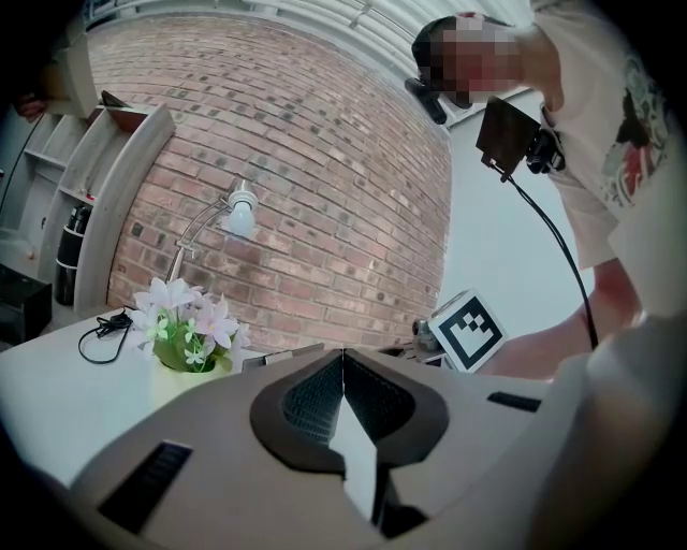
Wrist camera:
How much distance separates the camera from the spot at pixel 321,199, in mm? ~534 millimeters
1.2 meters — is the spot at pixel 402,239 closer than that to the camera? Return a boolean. true
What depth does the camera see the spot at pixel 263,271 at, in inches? ~18 inches
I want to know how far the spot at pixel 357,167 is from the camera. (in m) ~0.60 meters
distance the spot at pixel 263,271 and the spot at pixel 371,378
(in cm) ~46 centimeters
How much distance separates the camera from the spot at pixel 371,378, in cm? ~8 centimeters
